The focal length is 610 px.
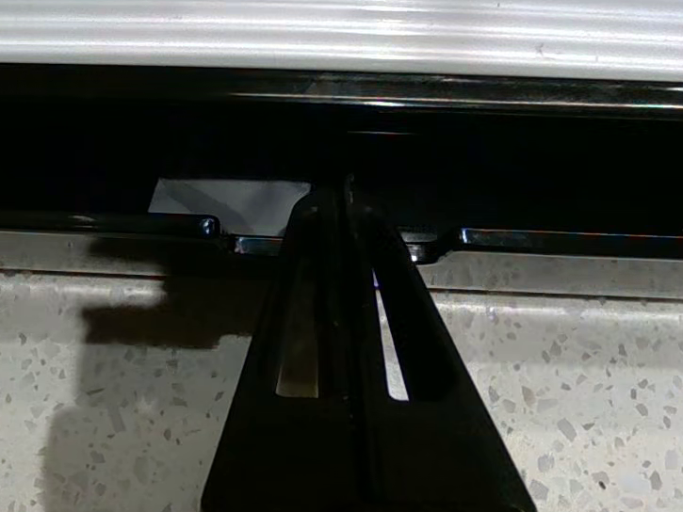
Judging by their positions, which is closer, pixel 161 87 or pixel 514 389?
pixel 161 87

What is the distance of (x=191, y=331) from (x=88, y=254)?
39 millimetres

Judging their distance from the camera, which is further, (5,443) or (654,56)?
(5,443)

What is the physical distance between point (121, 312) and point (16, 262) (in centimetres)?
3.0

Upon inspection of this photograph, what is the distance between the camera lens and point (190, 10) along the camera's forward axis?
107mm

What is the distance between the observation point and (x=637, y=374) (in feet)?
0.547

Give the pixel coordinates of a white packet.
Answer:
(231, 205)

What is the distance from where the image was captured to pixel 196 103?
104 millimetres

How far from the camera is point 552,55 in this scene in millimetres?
109

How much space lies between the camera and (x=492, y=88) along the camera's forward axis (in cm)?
10.7

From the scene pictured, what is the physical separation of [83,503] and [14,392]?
0.111 feet

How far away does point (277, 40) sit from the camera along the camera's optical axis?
0.106 m

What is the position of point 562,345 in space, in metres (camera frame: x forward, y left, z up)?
(0.168, -0.058, -0.024)

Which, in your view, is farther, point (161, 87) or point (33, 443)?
point (33, 443)

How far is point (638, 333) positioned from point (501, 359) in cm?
3.7

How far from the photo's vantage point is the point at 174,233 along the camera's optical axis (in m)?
0.111

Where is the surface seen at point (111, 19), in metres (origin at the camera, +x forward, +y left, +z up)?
(0.106, 0.042, 0.043)

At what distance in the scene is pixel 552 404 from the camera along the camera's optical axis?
164mm
